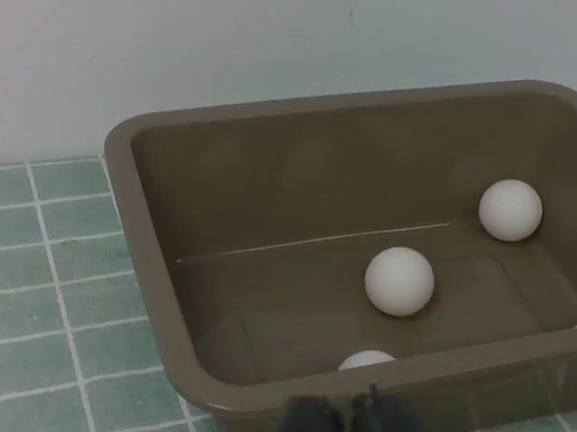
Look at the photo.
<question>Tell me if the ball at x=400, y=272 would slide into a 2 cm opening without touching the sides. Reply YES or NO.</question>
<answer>NO</answer>
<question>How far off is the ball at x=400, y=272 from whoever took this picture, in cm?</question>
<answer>56.7</answer>
